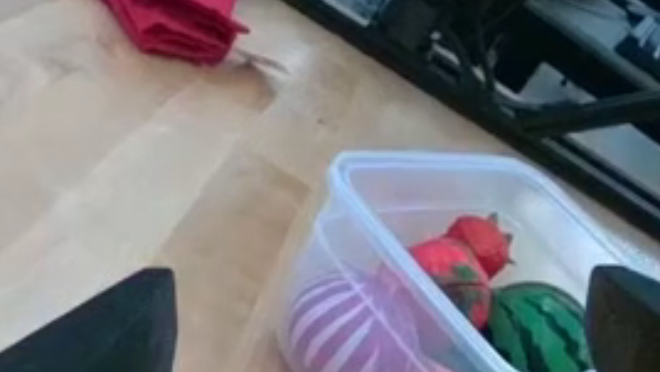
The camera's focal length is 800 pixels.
Operator: How far does the camera sit from the tupperware near (437, 323)? Report lengths in millimetres. Tell me briefly.
Robot: The camera depth at the tupperware near (437, 323) is 271 millimetres.
Operator: Between the surface at (543, 262) and the surface at (616, 314), which is further from where the shot was taken? Answer in a sentence.
Robot: In this photo, of the surface at (616, 314) and the surface at (543, 262), the more distant one is the surface at (543, 262).
Operator: I need to know which of the surface at (323, 311) and the surface at (634, 213) is farther from the camera. Answer in a sentence.
Robot: In this photo, of the surface at (323, 311) and the surface at (634, 213), the more distant one is the surface at (634, 213).
Operator: Report the depth value at the surface at (252, 131). Report lengths in millimetres. Answer in a sentence.
Robot: By my estimate, the surface at (252, 131) is 476 millimetres from the camera.
Operator: please estimate depth for the surface at (296, 291)
Report lengths in millimetres. Answer in a sentence.
Robot: The distance from the camera to the surface at (296, 291) is 317 millimetres.
